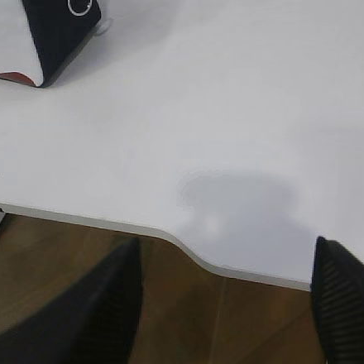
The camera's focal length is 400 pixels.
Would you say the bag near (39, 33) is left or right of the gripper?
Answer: Left
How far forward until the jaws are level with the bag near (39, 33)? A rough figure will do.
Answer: About 33 centimeters
